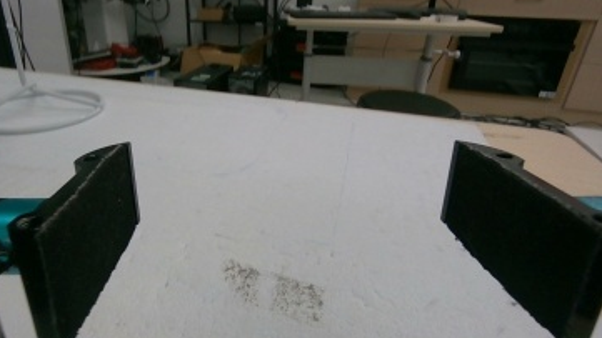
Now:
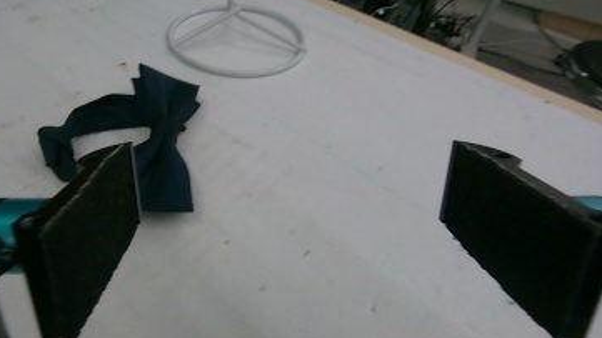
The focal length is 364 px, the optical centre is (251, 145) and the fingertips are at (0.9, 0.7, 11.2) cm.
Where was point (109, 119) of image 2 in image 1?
out of view
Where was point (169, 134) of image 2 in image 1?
out of view
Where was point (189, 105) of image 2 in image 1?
out of view
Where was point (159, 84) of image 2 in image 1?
out of view
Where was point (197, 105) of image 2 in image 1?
out of view
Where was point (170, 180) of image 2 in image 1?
out of view
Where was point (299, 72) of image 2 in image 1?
[96, 120]
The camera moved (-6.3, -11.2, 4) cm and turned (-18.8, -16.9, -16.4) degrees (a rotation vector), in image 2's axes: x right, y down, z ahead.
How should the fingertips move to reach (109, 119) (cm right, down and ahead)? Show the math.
Same point in image 1: out of view, so can't triangulate
Depth by eye ≈ 25.5 cm
Right of the camera = (x - centre x) · depth / focal length = (109 - 251) · 25.5 / 364 = -9.9 cm
Down from the camera = (y - centre y) · depth / focal length = (119 - 145) · 25.5 / 364 = -1.8 cm
Offset = (right, down, depth) - fingertips = (-9.9, -1.8, 25.5) - (0.9, 0.7, 11.2) = (-10.8, -2.5, 14.3) cm
Between the fingers? no
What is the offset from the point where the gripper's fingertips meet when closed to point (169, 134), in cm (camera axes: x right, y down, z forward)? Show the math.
Same point in image 1: out of view, so can't triangulate
Depth by eye ≈ 22.9 cm
Right of the camera = (x - centre x) · depth / focal length = (169 - 251) · 22.9 / 364 = -5.2 cm
Down from the camera = (y - centre y) · depth / focal length = (134 - 145) · 22.9 / 364 = -0.7 cm
Offset = (right, down, depth) - fingertips = (-5.2, -0.7, 22.9) - (0.9, 0.7, 11.2) = (-6.1, -1.4, 11.7) cm
Between the fingers? no
